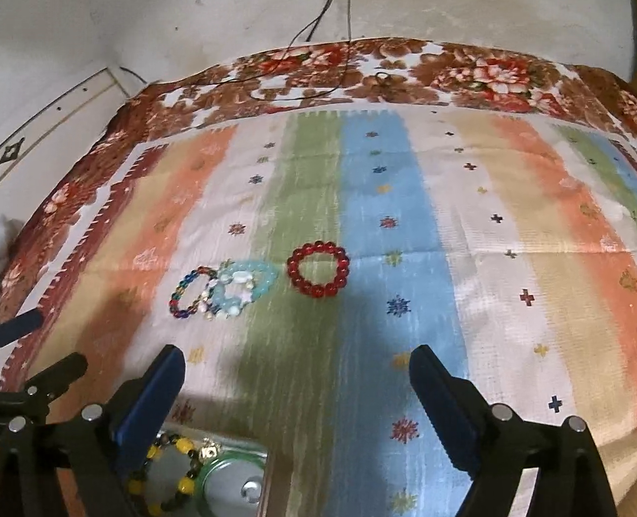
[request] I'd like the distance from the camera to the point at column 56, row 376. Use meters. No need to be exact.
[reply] ~0.12 m
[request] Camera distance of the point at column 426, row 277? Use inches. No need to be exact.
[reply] ~12 in
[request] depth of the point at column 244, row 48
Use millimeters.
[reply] ~860 mm
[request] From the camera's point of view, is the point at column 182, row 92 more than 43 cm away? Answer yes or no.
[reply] yes
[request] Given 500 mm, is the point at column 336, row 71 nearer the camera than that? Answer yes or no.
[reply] no
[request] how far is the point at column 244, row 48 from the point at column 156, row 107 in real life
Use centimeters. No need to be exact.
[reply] ~37 cm
